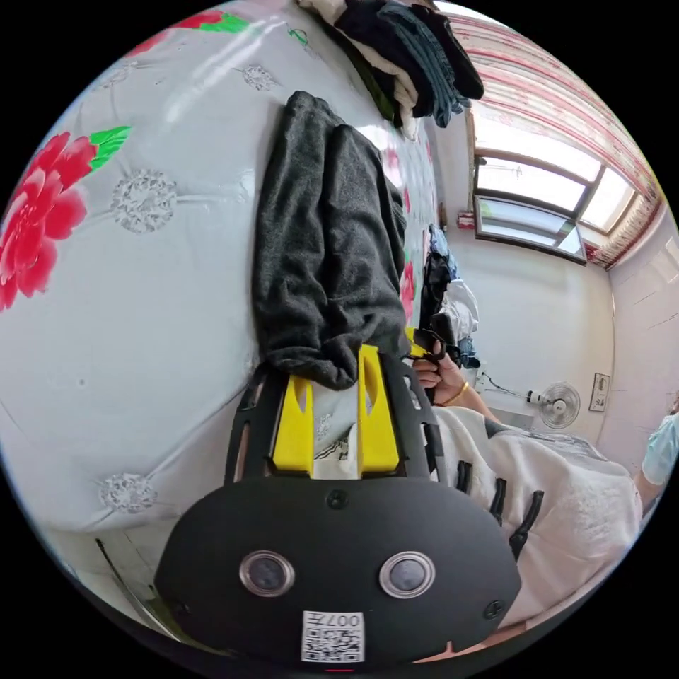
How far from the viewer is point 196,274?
0.09m

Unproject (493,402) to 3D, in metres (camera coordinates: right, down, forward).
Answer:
(1.800, 0.667, 1.918)

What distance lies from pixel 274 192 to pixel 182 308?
100 mm

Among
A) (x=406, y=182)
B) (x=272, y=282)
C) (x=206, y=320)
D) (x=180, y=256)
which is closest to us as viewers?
(x=180, y=256)

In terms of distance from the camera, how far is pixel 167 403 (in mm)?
81

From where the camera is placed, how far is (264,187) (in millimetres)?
112

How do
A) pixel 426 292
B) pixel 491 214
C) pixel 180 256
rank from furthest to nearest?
pixel 491 214 → pixel 426 292 → pixel 180 256

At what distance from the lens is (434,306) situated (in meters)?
0.98

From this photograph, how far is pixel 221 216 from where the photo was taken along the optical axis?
0.10 m

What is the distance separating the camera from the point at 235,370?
0.12m

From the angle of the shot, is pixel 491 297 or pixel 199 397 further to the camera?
pixel 491 297

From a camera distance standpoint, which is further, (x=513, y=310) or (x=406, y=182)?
(x=513, y=310)

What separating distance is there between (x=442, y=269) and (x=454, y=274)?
25.1cm

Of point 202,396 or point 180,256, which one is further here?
point 202,396

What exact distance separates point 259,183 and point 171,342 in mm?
125

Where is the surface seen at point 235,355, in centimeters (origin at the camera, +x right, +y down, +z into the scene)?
(-7.1, 0.6, 12.1)

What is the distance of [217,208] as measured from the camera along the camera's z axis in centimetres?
9.1

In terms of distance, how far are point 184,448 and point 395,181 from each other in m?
0.59

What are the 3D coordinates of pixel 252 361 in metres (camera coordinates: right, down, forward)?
(-0.065, 0.011, 0.134)

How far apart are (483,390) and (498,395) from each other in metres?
0.21

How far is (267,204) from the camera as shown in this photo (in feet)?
0.38

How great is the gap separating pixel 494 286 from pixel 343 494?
2.74 meters

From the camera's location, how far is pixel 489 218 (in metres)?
1.77
